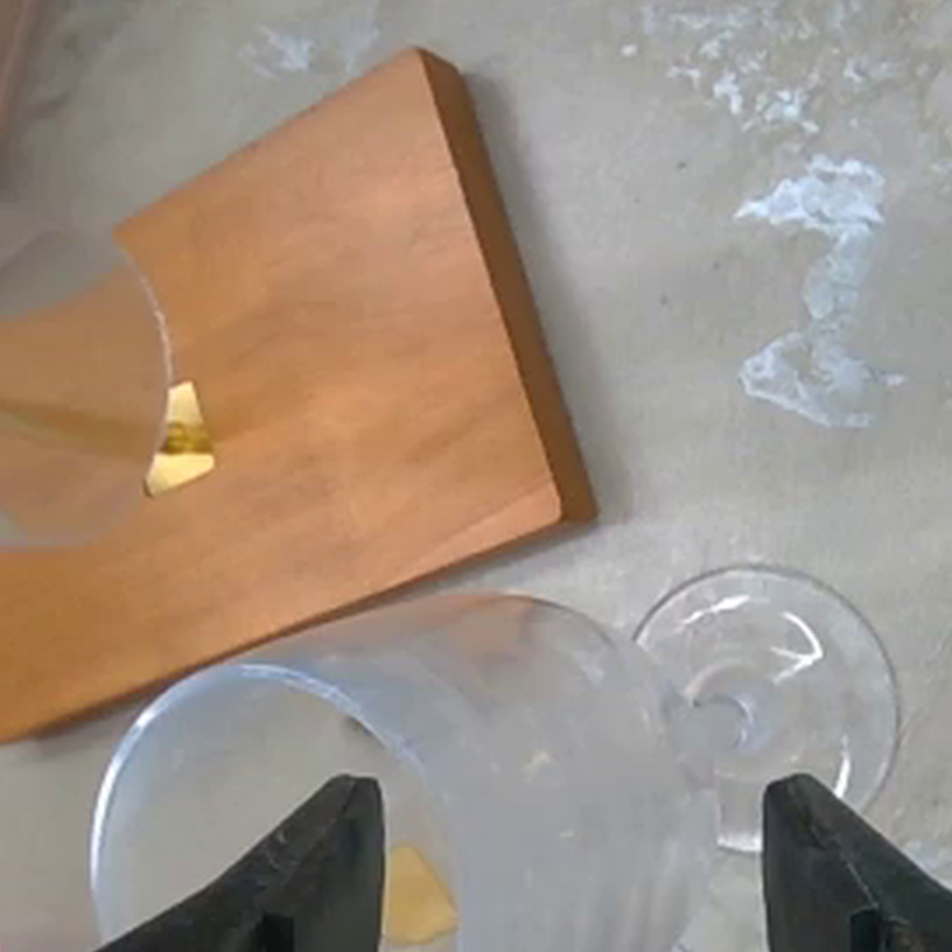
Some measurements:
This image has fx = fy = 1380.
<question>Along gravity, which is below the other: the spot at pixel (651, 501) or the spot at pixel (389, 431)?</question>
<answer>spot at pixel (651, 501)</answer>
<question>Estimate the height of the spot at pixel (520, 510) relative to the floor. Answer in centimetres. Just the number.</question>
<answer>2</answer>
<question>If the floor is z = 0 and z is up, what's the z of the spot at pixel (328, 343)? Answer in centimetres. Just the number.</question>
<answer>2</answer>
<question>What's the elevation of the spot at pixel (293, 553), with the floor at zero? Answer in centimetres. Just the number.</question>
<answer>2</answer>
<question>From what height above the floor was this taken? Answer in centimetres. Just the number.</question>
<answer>31</answer>
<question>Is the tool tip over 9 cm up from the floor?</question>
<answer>Yes</answer>
